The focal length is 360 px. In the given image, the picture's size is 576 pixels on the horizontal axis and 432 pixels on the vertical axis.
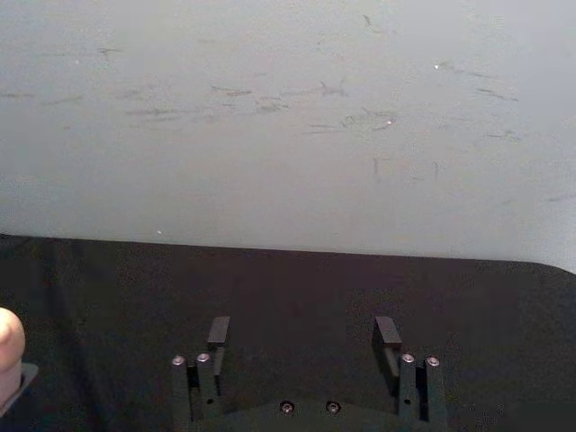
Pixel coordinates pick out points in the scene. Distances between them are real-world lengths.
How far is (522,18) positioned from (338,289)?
0.947 ft

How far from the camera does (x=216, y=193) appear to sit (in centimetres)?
40.5

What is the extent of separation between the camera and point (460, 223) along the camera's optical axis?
1.287ft

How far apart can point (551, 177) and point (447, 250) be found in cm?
12.6

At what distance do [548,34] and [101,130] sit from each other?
0.44m

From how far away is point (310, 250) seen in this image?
1.408 feet

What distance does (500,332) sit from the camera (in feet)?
1.01

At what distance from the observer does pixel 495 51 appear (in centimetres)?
30.9

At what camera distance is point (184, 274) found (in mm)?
382

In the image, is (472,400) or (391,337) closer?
(391,337)

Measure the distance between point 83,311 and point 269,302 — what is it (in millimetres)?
176

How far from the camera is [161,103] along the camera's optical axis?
1.186ft

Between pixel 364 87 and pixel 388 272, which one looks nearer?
pixel 364 87

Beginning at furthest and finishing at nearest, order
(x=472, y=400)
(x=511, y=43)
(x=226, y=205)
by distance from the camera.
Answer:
1. (x=226, y=205)
2. (x=511, y=43)
3. (x=472, y=400)

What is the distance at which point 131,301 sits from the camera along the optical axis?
0.34 m

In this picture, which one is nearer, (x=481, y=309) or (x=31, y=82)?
(x=481, y=309)

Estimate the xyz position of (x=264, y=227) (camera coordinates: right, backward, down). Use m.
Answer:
(-0.026, -0.420, 0.013)

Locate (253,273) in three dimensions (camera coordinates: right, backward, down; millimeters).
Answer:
(-35, -383, 61)

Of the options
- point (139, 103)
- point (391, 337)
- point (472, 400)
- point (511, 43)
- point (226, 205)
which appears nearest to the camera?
point (391, 337)

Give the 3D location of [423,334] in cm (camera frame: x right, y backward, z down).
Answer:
(12.0, -30.9, 10.3)

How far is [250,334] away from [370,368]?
0.340 feet

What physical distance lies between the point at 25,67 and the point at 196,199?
0.708 feet

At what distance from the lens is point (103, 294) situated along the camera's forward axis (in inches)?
13.88
